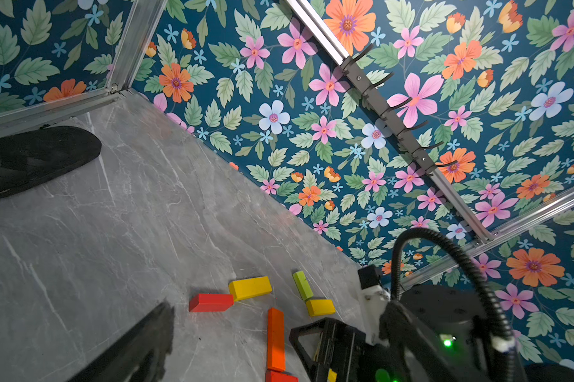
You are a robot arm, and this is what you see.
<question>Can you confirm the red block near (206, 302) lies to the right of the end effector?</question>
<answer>no</answer>
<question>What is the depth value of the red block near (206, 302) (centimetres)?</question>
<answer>32.2</answer>
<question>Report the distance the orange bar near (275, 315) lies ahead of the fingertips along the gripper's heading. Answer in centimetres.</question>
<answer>20.2</answer>
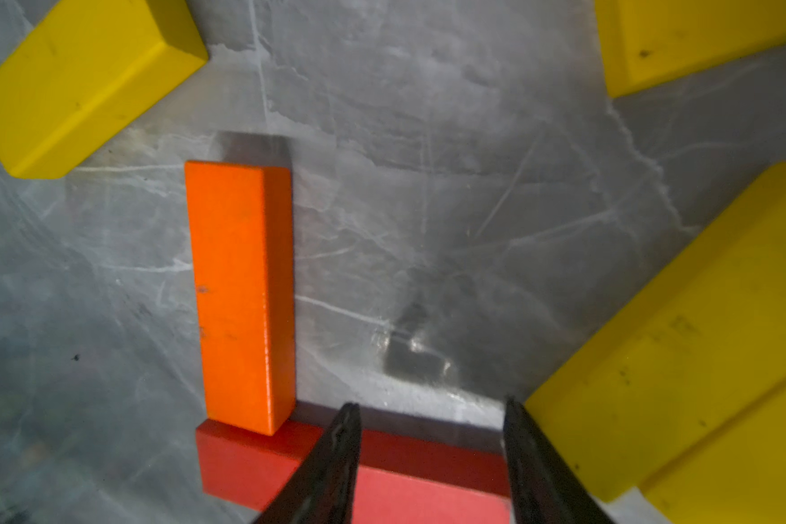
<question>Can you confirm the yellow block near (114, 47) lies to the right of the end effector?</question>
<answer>no</answer>
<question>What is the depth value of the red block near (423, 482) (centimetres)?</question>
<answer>10.0</answer>
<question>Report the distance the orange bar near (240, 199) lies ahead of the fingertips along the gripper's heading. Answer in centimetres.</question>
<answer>2.7</answer>
